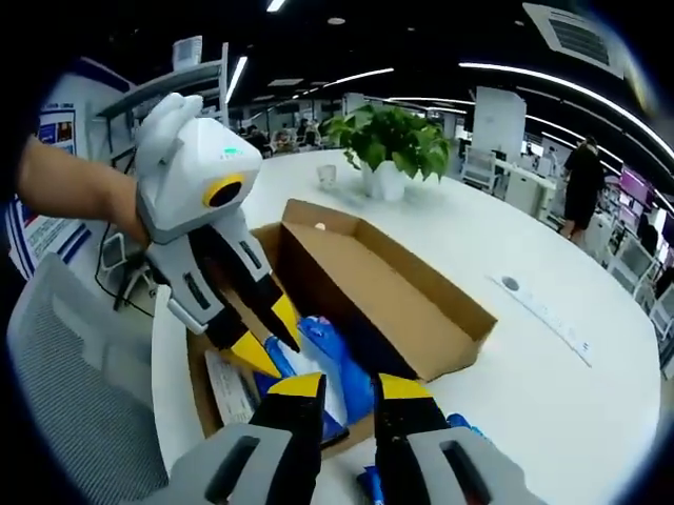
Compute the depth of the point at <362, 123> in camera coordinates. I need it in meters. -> about 0.45m
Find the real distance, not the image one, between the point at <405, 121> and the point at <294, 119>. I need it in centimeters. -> about 621cm
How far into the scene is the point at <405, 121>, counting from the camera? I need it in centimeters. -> about 48cm
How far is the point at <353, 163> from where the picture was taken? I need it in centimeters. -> about 71cm
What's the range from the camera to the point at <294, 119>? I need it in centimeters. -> about 508cm
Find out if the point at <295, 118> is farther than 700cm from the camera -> no
